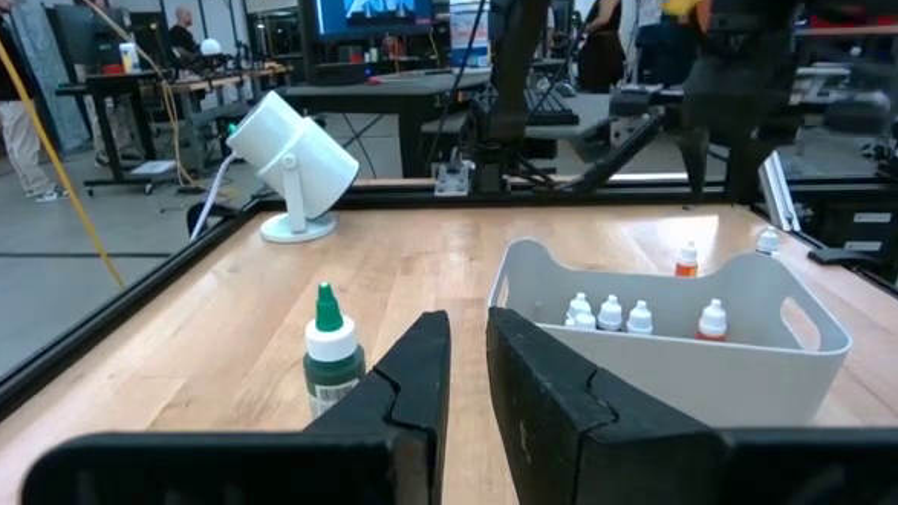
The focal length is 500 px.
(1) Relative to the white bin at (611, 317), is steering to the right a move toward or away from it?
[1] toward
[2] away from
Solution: [1] toward
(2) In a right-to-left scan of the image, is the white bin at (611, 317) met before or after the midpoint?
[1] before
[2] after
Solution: [1] before
